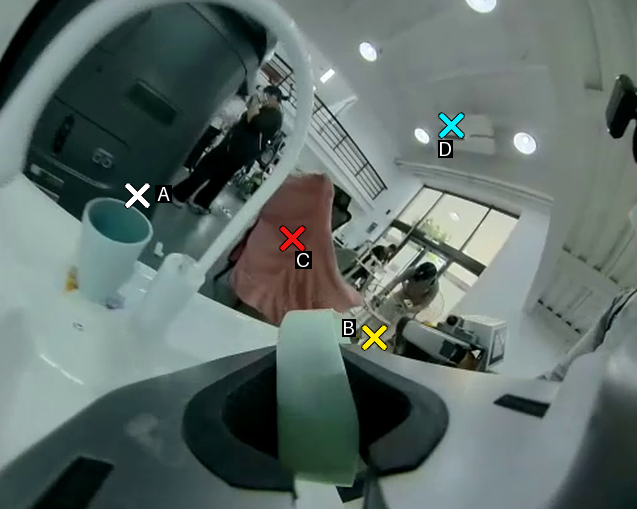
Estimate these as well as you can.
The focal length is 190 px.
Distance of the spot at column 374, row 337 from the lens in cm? About 226 cm.
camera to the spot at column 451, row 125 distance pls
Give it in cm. About 422 cm.
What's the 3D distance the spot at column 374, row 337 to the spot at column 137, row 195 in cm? About 250 cm.
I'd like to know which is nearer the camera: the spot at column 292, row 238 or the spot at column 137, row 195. The spot at column 137, row 195.
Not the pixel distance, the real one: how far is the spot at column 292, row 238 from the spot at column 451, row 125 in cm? About 620 cm.
